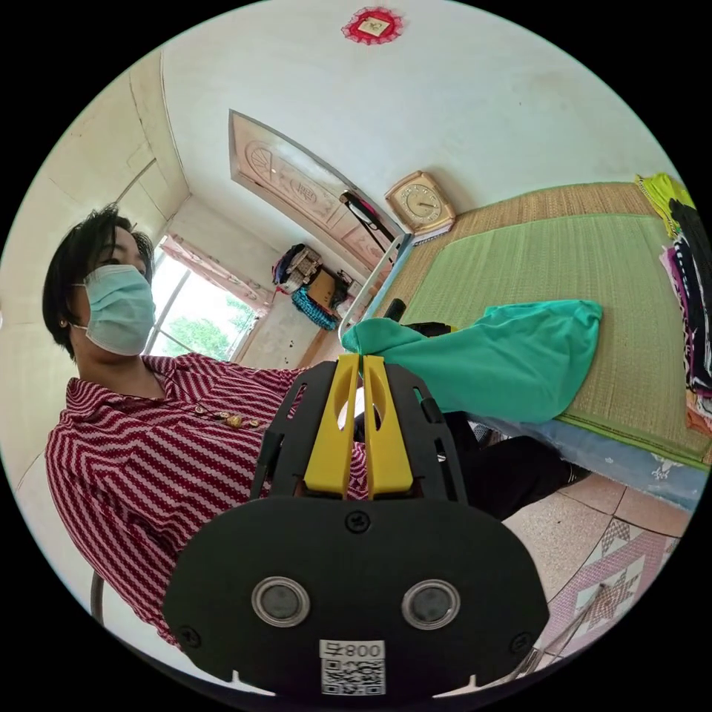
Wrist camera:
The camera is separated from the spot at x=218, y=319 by 3.11 metres.
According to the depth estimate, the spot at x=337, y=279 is 2.96 metres from the camera.
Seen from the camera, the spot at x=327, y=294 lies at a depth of 2.96 metres.
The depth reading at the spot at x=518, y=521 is 0.63 metres.
